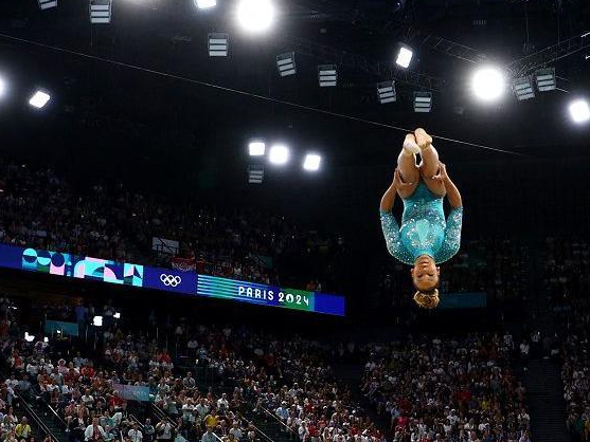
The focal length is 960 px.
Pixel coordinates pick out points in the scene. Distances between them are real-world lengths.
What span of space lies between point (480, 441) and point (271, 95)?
39.1 ft

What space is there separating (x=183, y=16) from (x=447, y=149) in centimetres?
1199

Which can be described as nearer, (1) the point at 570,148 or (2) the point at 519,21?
(2) the point at 519,21

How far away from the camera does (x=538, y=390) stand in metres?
28.4

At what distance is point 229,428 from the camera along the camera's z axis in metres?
23.2

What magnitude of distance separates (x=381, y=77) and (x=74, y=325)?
10615mm

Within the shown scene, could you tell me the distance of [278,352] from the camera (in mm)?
30584

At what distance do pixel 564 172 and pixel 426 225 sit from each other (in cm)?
2511

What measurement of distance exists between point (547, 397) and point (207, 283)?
10.8 metres

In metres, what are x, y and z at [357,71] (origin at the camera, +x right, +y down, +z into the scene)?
(1.75, -4.16, 26.81)

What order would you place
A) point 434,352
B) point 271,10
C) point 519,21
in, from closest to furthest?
point 271,10 < point 519,21 < point 434,352

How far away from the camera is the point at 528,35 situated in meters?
22.9

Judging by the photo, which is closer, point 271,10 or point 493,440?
point 271,10

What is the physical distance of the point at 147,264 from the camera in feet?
94.9

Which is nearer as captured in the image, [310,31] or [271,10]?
[271,10]

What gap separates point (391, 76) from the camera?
24.9 metres

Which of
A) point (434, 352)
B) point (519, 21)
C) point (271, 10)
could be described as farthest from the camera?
point (434, 352)

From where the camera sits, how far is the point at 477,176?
111 ft

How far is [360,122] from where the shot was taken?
1211 inches

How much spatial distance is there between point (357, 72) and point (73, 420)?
39.7 feet

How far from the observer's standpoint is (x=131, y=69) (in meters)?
28.2

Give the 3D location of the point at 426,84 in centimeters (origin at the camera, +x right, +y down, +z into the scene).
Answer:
(342, -358, 2491)

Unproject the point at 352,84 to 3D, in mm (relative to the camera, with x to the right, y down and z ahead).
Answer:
(1623, -3856, 27148)
